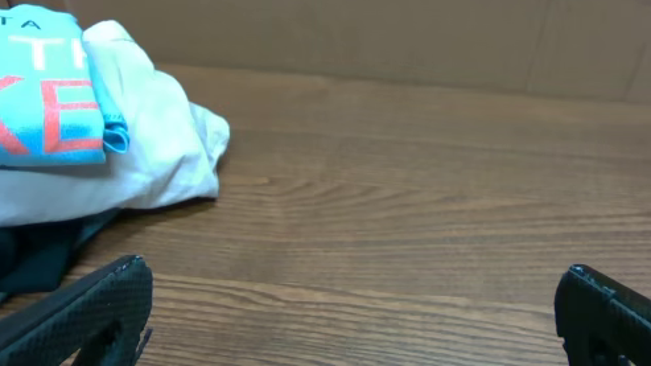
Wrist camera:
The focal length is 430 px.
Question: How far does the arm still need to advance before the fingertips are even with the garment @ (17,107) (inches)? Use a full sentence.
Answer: The axial distance from the jaws to the garment @ (17,107) is 5.9in.

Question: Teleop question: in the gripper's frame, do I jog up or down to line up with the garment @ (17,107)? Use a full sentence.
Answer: For pointing at the garment @ (17,107), the required vertical shift in gripper coordinates is down.

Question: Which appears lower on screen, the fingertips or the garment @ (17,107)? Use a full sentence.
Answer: In the image, the fingertips appear lower than the garment @ (17,107).

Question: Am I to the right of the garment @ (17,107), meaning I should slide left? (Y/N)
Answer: Y

